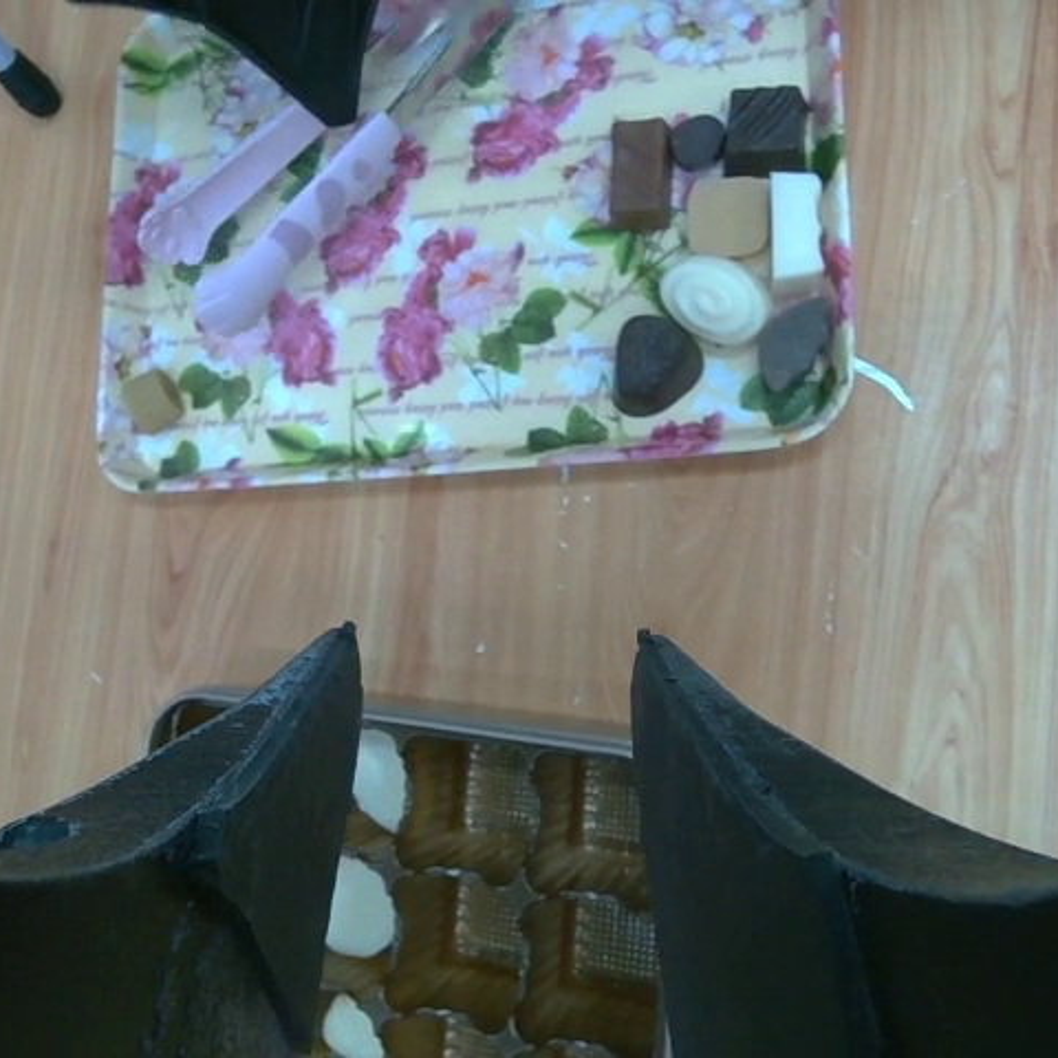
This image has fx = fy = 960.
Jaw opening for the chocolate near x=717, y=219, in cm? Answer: roughly 2.6 cm
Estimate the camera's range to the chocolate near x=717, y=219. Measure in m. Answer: roughly 0.319 m
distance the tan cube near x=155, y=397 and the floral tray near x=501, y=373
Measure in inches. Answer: roughly 5.8 in
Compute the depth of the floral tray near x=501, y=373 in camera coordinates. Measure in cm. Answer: roughly 34.9 cm
